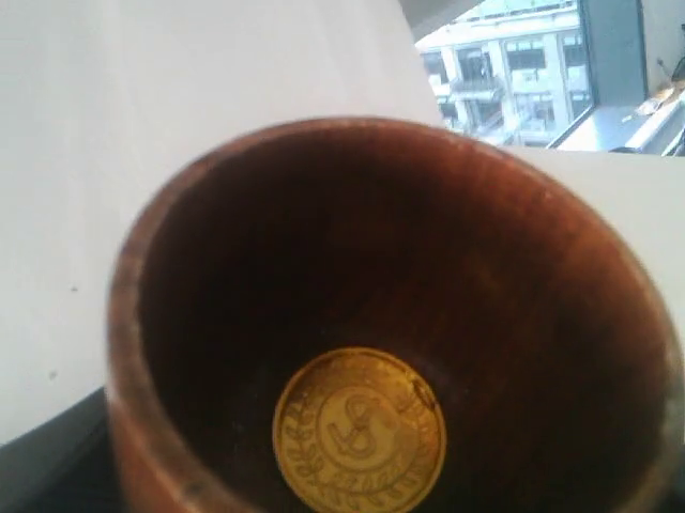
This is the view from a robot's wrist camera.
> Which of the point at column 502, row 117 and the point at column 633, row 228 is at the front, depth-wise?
The point at column 633, row 228.
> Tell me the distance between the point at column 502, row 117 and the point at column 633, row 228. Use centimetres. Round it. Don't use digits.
Two hundred six centimetres.
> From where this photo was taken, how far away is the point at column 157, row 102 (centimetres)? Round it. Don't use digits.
Fifty-six centimetres.
